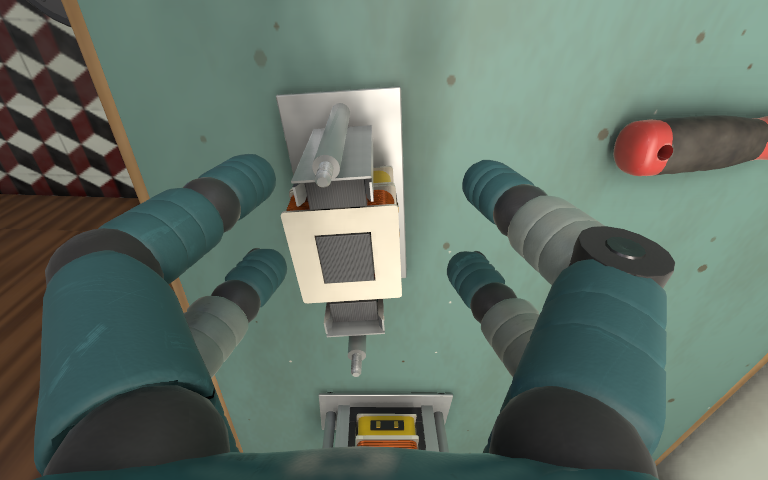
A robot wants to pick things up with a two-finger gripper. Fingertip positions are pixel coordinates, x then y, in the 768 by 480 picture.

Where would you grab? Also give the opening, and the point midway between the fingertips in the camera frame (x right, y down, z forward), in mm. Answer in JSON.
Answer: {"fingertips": [[282, 231], [415, 223]], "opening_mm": 81, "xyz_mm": [-21, -8, 214]}

